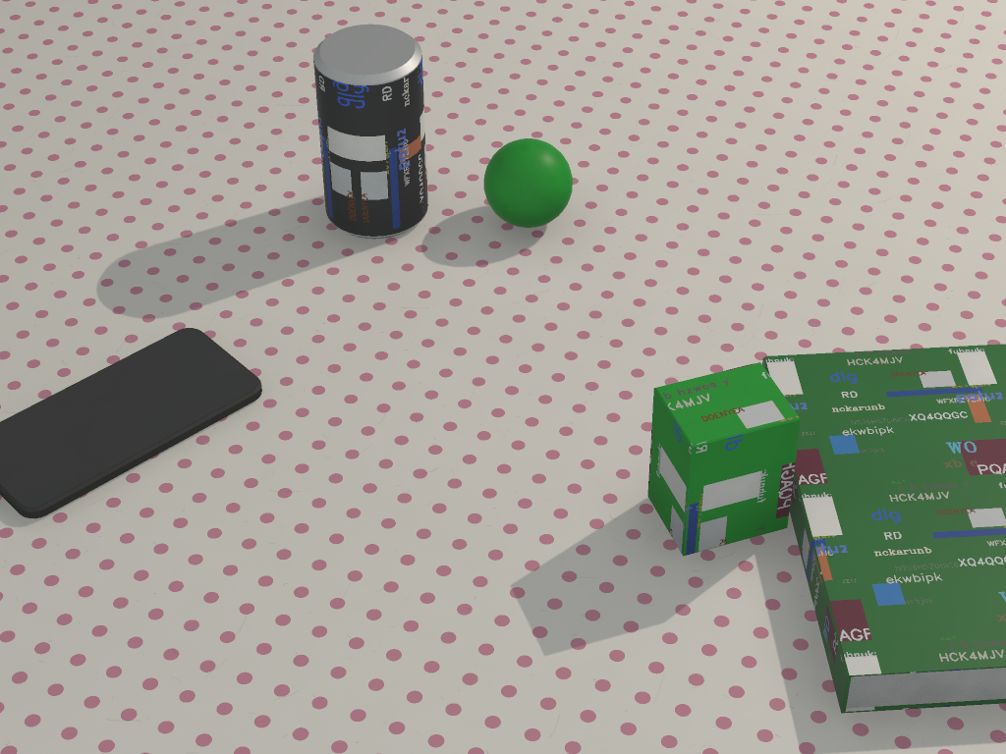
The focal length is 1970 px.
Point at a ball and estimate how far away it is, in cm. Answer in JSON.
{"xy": [528, 183], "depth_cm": 121.8}
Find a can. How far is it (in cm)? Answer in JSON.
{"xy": [371, 130], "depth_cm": 119.1}
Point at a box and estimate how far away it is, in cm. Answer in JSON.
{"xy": [722, 457], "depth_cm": 99.8}
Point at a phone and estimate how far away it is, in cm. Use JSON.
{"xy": [118, 419], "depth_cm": 111.0}
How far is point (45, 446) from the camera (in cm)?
109.4
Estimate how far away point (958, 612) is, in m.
0.97
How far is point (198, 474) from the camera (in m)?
1.09
